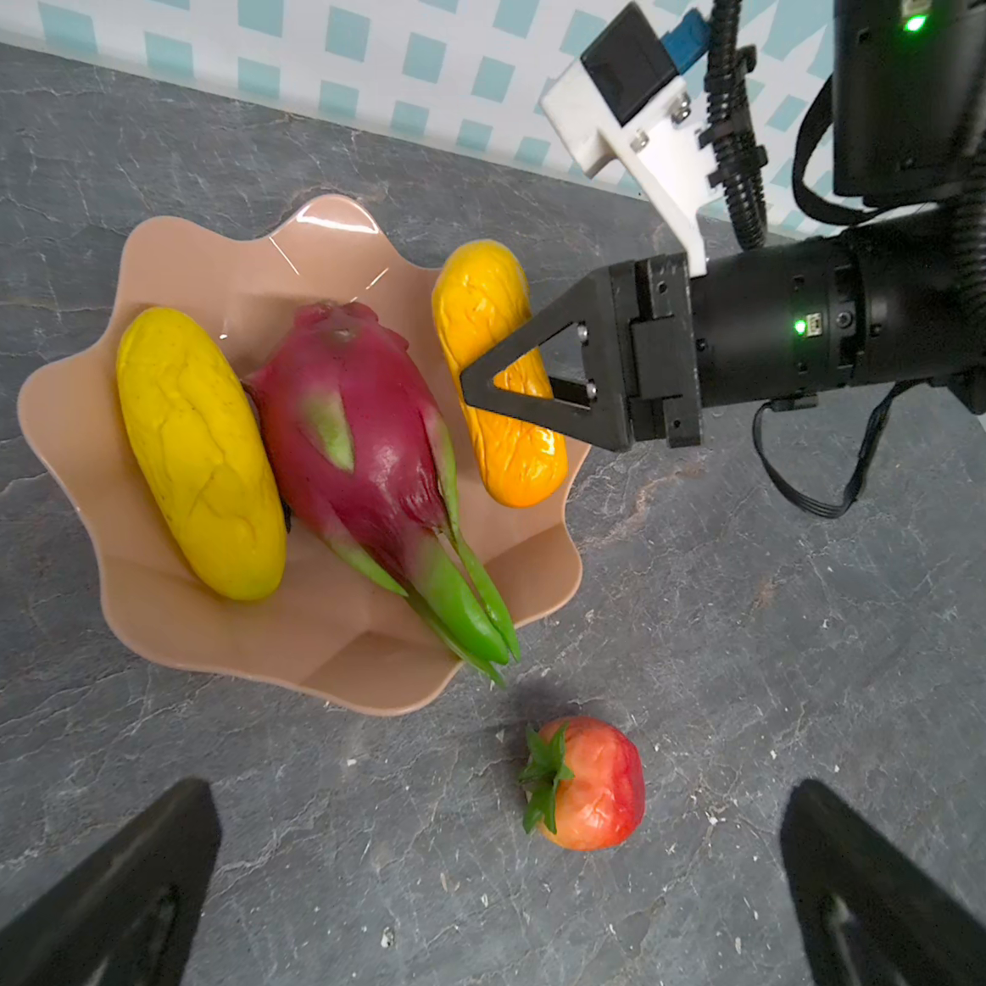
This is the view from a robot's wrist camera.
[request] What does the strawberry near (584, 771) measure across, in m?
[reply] roughly 0.056 m
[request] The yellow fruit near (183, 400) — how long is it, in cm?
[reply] roughly 12.3 cm
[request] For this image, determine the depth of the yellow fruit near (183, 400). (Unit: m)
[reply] roughly 0.232 m
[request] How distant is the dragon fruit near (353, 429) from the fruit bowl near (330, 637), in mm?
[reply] roughly 88 mm
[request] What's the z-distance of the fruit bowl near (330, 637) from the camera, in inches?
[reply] roughly 10.0 in
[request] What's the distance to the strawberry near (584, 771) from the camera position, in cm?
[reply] roughly 26.0 cm
